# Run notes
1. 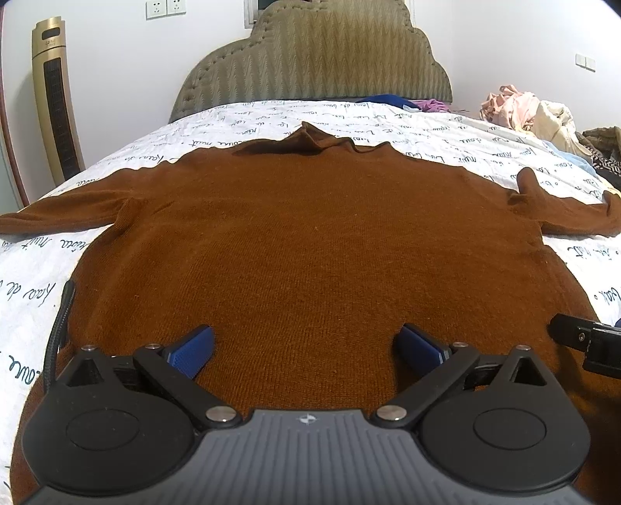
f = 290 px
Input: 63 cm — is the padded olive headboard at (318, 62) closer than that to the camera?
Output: Nope.
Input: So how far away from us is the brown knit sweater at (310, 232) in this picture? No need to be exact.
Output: 21 cm.
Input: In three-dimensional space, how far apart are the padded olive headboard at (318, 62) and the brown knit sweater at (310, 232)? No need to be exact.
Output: 137 cm.
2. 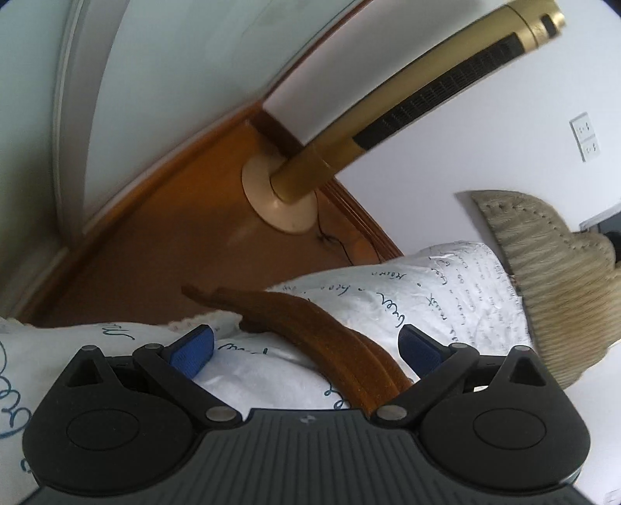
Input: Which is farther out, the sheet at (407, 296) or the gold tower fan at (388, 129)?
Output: The gold tower fan.
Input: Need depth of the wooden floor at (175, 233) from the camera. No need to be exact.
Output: 72 cm.
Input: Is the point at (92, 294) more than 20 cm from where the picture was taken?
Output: Yep.
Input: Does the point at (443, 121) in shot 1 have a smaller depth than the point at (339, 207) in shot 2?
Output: Yep.
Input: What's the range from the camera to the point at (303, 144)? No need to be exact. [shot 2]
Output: 103 cm.
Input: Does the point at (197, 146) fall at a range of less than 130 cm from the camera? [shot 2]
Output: Yep.
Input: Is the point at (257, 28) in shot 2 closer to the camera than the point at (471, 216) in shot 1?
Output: Nope.
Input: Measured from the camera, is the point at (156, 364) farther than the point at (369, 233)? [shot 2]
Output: Nope.
